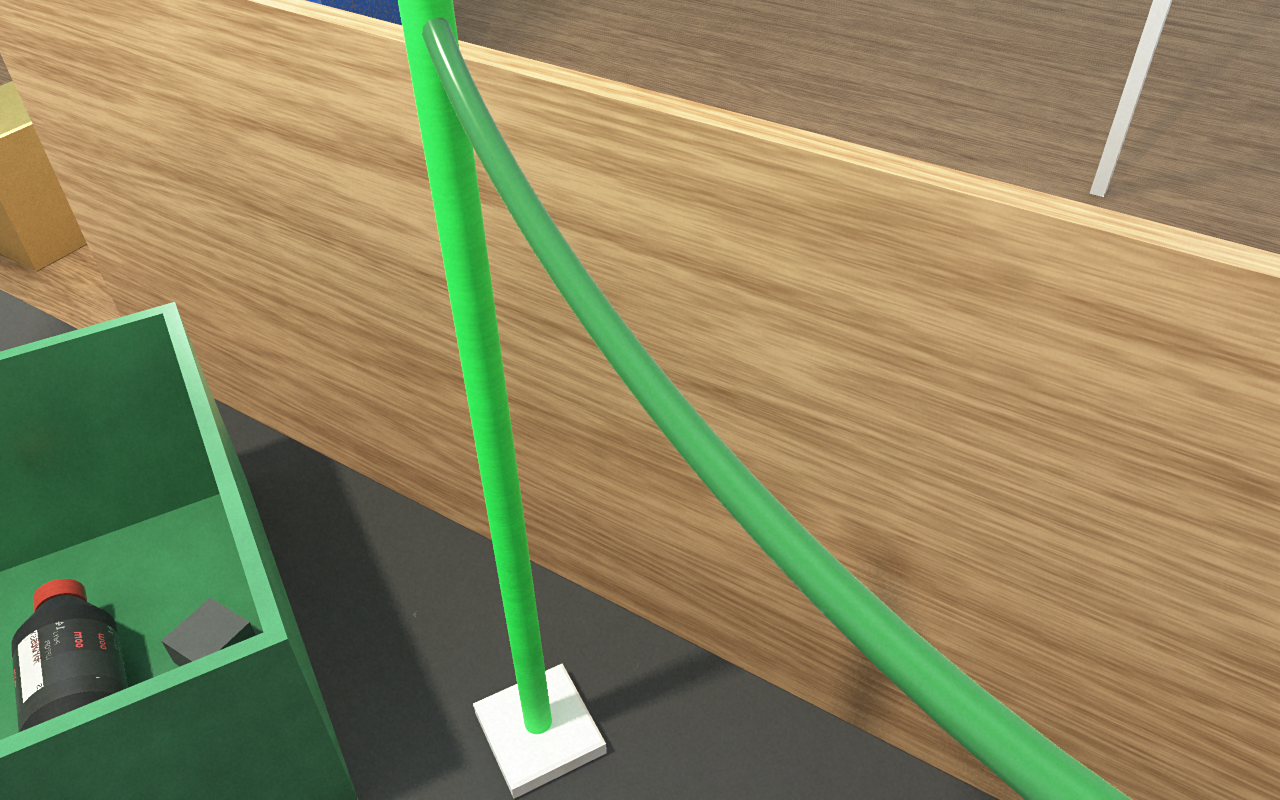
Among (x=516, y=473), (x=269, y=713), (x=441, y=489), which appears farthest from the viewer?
(x=441, y=489)

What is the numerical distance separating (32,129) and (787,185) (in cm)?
221.1

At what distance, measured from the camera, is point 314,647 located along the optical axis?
0.656m

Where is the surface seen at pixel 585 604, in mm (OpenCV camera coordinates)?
(-37, 140, 679)

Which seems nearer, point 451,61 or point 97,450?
point 451,61

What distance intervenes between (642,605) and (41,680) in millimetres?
464

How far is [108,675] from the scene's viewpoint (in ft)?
1.926

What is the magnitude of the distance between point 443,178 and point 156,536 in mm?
508

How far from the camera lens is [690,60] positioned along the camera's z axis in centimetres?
311.9

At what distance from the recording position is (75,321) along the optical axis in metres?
2.158

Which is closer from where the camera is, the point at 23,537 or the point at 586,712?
the point at 586,712

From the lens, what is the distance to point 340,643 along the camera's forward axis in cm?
65.8

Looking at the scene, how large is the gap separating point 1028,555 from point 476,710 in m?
0.348

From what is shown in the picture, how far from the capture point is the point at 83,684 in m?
0.572

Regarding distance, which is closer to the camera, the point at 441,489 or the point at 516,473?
the point at 516,473

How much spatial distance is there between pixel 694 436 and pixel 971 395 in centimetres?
37.4

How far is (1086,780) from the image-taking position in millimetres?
140

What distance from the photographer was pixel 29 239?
2255 mm

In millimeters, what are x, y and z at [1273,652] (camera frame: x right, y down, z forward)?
(349, 139, 547)

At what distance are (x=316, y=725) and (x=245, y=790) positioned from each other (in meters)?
0.051

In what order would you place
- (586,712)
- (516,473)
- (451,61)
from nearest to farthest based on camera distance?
(451,61) → (516,473) → (586,712)

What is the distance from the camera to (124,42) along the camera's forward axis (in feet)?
2.627

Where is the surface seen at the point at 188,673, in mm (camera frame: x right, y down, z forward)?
(-203, 123, 447)
